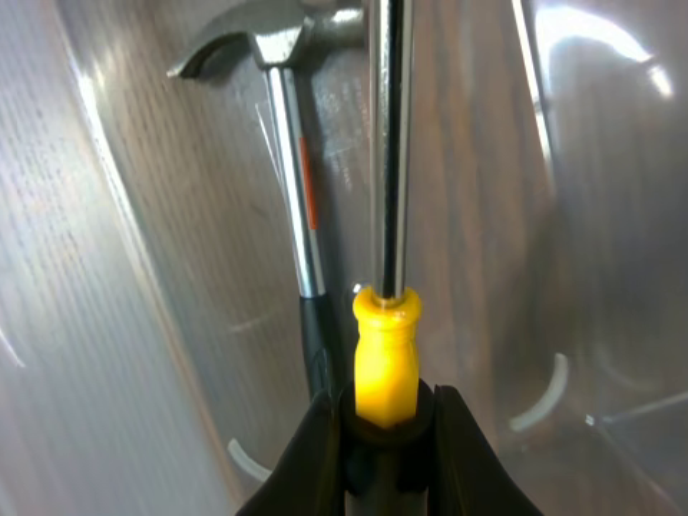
Of the two, the surface at (381, 198) and the surface at (553, 301), the farther is the surface at (553, 301).
Seen from the camera, the surface at (432, 273) lies at a depth of 7.3 inches.
The distance separating the surface at (152, 225) and the surface at (65, 327) is roughly 2.2 inches.
The surface at (65, 327) has a depth from the camera of 7.7 inches.
The actual distance between the surface at (553, 301) and the surface at (168, 171) is close to 6.3 inches.
